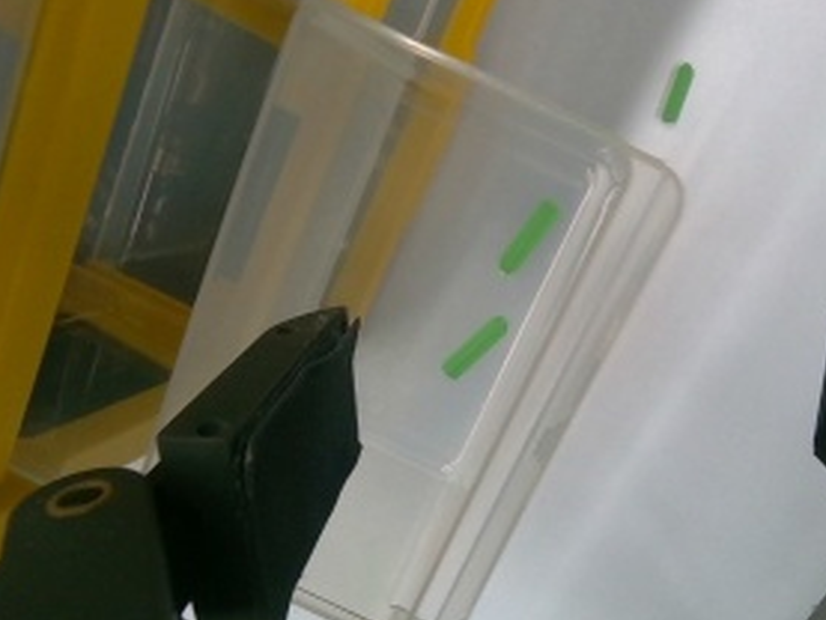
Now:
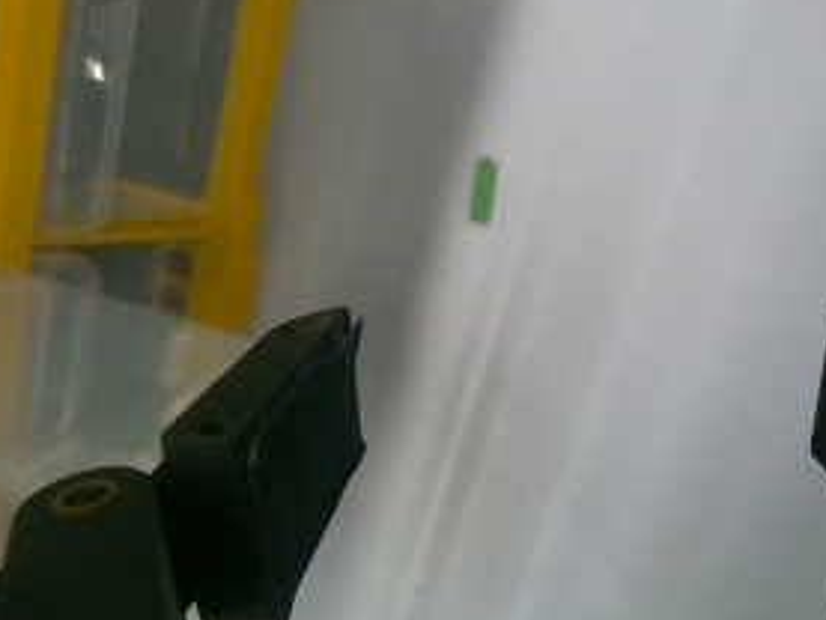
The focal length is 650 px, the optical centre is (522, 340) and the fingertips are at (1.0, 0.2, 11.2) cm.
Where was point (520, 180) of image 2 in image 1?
[710, 90]
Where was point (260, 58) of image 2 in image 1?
out of view
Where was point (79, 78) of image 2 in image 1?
out of view
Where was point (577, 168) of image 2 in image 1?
[764, 87]
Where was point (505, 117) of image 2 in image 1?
[708, 32]
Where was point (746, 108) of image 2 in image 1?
out of view
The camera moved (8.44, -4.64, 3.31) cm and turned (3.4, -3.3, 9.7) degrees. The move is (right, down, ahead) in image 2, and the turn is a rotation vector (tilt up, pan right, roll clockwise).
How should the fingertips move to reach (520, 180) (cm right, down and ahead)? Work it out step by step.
In image 1: (710, 90)
Lens distortion: small
Without the rotation = (710, 90) rotated by (-3.4, 3.3, -9.7) degrees = (705, 99)
Shift in x = 705 - 520 = 185 px
Pixels from centre = 705 - 522 = 183 px
Depth = (focal length × move right - pixels from centre × move ahead) / shift = (650 × 8.44 - 183 × 3.31) / 185 = (5486 - 605.73) / 185 = 4880.27 / 185 = 26.4 cm
Right of the camera = (x - centre x) × depth / focal length = (520 - 522) × 26.4 / 650 = -0.1 cm
Down from the camera = (y - centre y) × depth / focal length = (180 - 340) × 26.4 / 650 = -6.5 cm
From the fingertips = (right, down, depth) - fingertips = (-0.1, -6.5, 26.4) - (1.0, 0.2, 11.2) = (-1.1, -6.7, 15.2) cm
Would closing now pinch that exact spot? no
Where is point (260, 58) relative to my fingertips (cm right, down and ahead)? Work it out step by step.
In image 1: out of view, so can't triangulate
Depth ≈ 24.4 cm
Right of the camera = (x - centre x) × depth / focal length = (260 - 522) × 24.4 / 650 = -9.8 cm
Down from the camera = (y - centre y) × depth / focal length = (58 - 340) × 24.4 / 650 = -10.6 cm
From the fingertips = (right, down, depth) - fingertips = (-9.8, -10.6, 24.4) - (1.0, 0.2, 11.2) = (-10.8, -10.8, 13.2) cm
Would closing now pinch that exact spot? no
